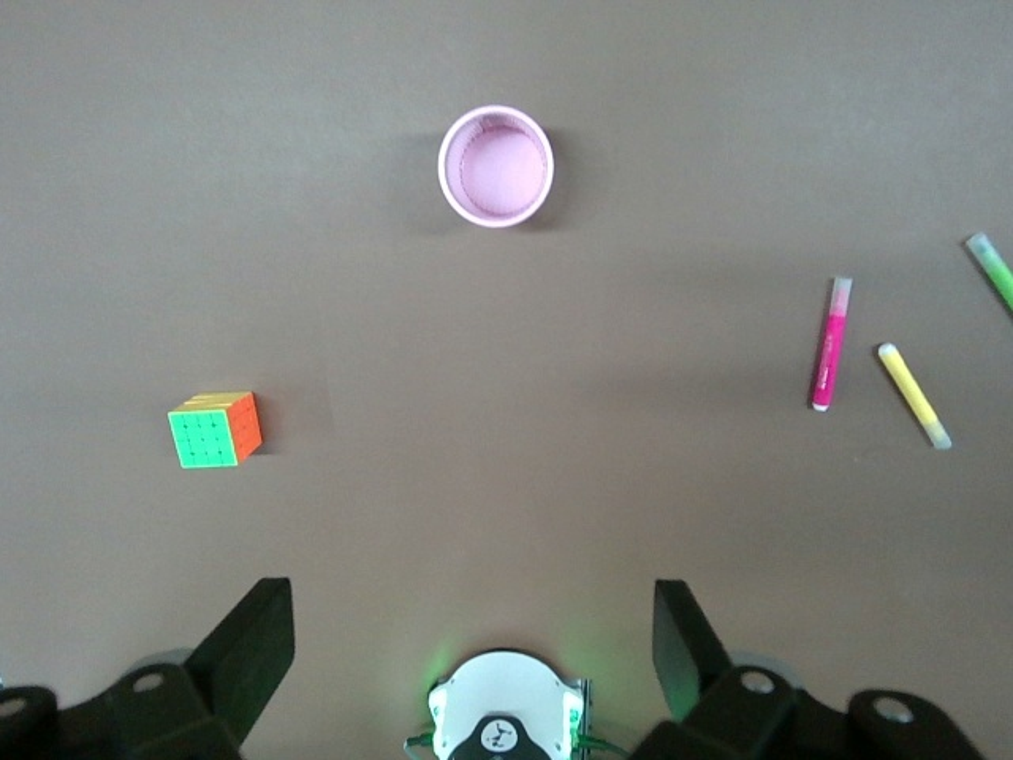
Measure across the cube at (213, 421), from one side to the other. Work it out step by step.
Real size: about 7.6 cm
Opposite edges: (208, 394), (222, 465)
Size in the image = sqrt((222 - 208)^2 + (465 - 394)^2) = 72 px
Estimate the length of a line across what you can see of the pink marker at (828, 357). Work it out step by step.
Real size: about 13.3 cm
Opposite edges: (819, 411), (844, 277)
Size in the image = sqrt((844 - 819)^2 + (411 - 277)^2) = 136 px
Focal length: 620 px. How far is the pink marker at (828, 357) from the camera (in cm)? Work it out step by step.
Depth = focal length * real size / size in the image = 620 * 13.3 / 136 = 60.6 cm
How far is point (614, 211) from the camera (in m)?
0.571
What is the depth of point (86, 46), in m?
0.546
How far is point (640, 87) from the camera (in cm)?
53.8
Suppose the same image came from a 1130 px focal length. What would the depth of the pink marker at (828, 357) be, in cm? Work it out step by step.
Depth = focal length * real size / size in the image = 1130 * 13.3 / 136 = 110.5 cm
